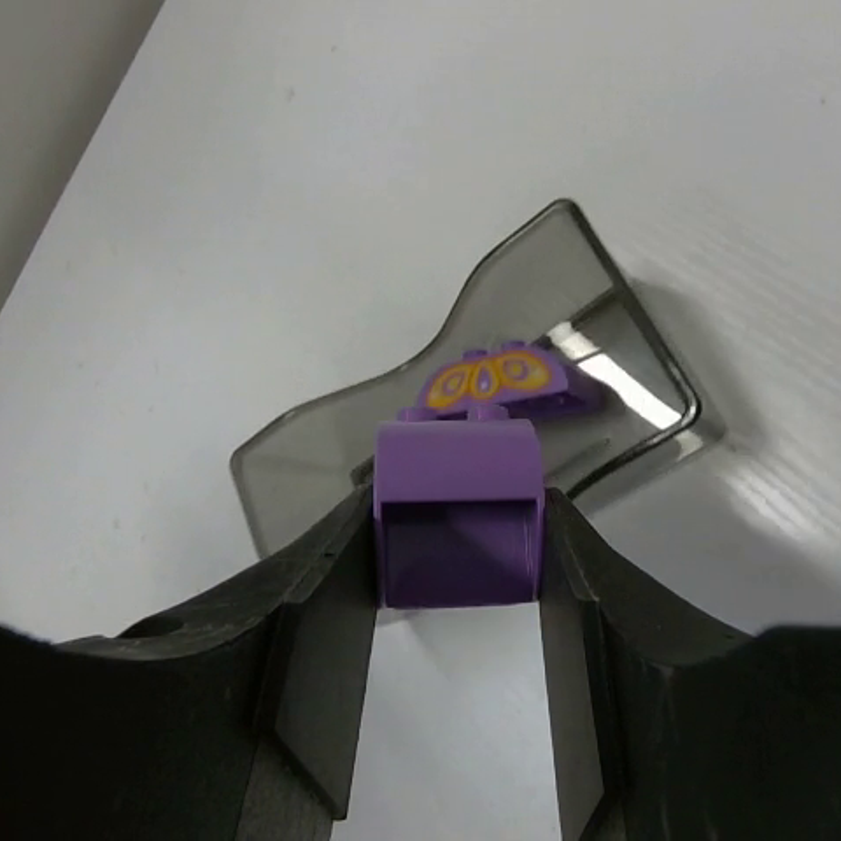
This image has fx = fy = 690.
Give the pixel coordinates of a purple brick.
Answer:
456,508
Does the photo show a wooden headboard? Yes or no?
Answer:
No.
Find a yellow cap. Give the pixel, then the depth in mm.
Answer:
I don't see a yellow cap.
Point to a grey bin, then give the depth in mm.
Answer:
305,465, 278 millimeters
